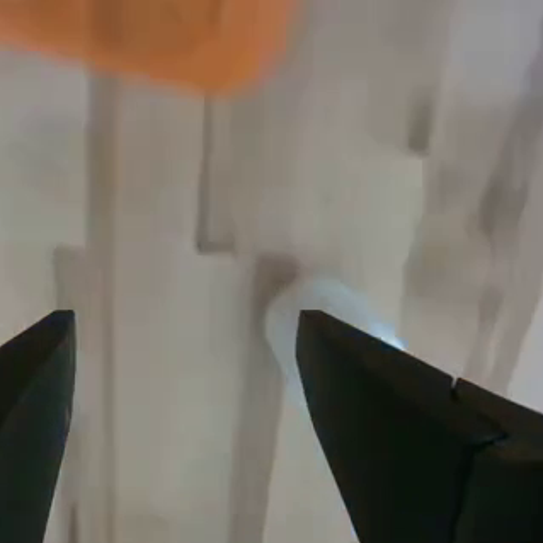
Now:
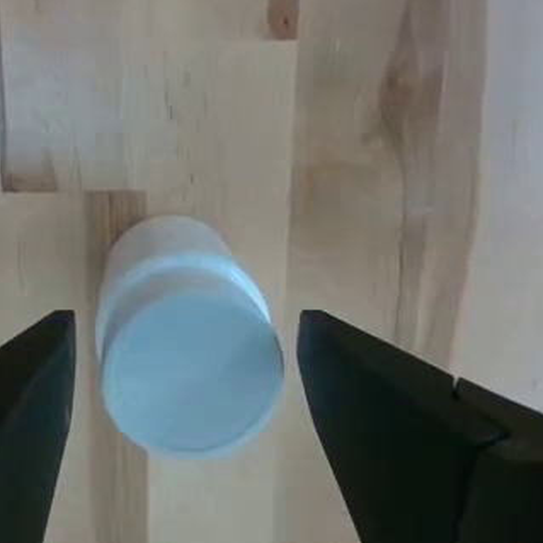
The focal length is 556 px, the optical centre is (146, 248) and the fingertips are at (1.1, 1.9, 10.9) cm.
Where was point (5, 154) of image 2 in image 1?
[203, 223]
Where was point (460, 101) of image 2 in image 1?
[540, 208]
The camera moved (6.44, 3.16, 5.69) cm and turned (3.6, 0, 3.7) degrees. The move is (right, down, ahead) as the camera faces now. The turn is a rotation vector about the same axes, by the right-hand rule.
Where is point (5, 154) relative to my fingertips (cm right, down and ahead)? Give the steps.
In image 1: (203, 223)
Lens distortion: small
Corrected for the turn = (203, 223) rotated by (-3.6, 0, -3.7) degrees = (202, 254)
Disparity in x = 202 - 5 = 197 px
Pixels from centre = 202 - 146 = 56 px
Depth = (focal length * move right - pixels from centre * move ahead) / disparity = (556 * 6.44 - 56 * 5.69) / 197 = (3580.64 - 318.64) / 197 = 3262 / 197 = 16.6 cm
Right of the camera = (x - centre x) * depth / focal length = (5 - 146) * 16.6 / 556 = -4.2 cm
Down from the camera = (y - centre y) * depth / focal length = (154 - 248) * 16.6 / 556 = -2.8 cm
Offset = (right, down, depth) - fingertips = (-4.2, -2.8, 16.6) - (1.1, 1.9, 10.9) = (-5.3, -4.7, 5.7) cm
Between the fingers? no
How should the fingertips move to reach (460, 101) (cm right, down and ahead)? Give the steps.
In image 1: (540, 208)
Lens distortion: small
Corrected for the turn = (540, 208) rotated by (-3.6, 0, -3.7) degrees = (536, 218)
Disparity in y = 218 - 101 = 117 px
Pixels from centre = 218 - 248 = -30 px
Depth = (focal length * move down - pixels from centre * move ahead) / disparity = (556 * 3.16 - (-30) * 5.69) / 117 = (1756.96 - (-170.7)) / 117 = 1927.66 / 117 = 16.5 cm
Right of the camera = (x - centre x) * depth / focal length = (460 - 146) * 16.5 / 556 = 9.3 cm
Down from the camera = (y - centre y) * depth / focal length = (101 - 248) * 16.5 / 556 = -4.4 cm
Offset = (right, down, depth) - fingertips = (9.3, -4.4, 16.5) - (1.1, 1.9, 10.9) = (8.2, -6.3, 5.6) cm
Between the fingers? no
